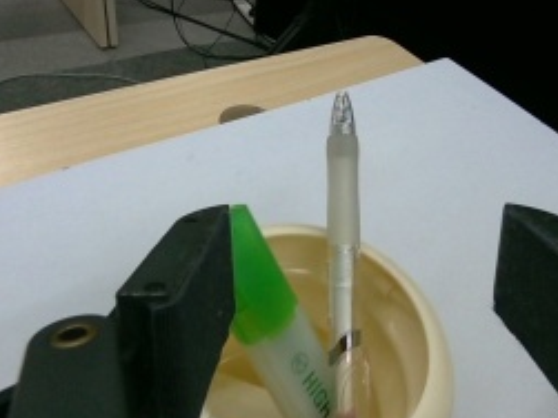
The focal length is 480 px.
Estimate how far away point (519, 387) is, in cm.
26.3
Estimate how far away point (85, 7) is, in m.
1.59
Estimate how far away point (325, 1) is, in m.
1.30
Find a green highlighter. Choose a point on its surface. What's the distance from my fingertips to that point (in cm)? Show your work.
Where the fingertips would meet: at (370, 232), depth ≈ 11.2 cm
Green highlighter: at (272, 310), depth ≈ 15.6 cm
Ahead = object depth - fingertip depth = 15.6 - 11.2 = 4.4 cm
Right of the fingertips ≈ -2.7 cm
Down from the fingertips ≈ 2.8 cm
Distance = √(ahead² + right² + down²) = √(4.4² + (-2.7)² + 2.8²) = 5.9 cm
